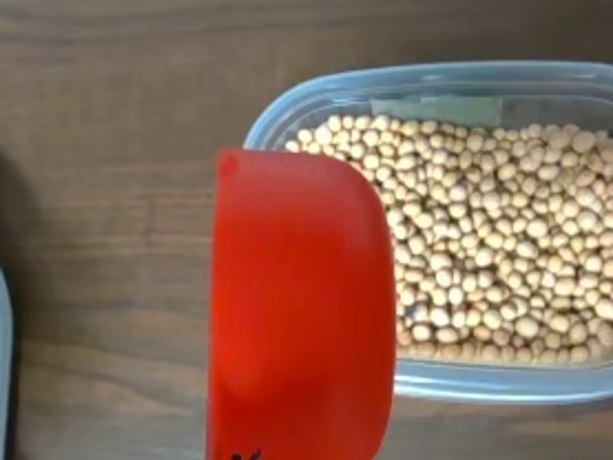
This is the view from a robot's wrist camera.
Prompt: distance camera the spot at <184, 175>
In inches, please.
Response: ~14.4 inches

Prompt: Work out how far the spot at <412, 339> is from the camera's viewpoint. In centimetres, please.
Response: ~27.6 centimetres

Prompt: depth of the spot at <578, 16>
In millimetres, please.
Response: ~350 millimetres

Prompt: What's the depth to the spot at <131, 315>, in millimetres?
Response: ~355 millimetres

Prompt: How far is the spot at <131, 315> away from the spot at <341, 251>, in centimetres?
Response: ~26.2 centimetres

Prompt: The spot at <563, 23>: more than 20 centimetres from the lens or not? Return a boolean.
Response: true

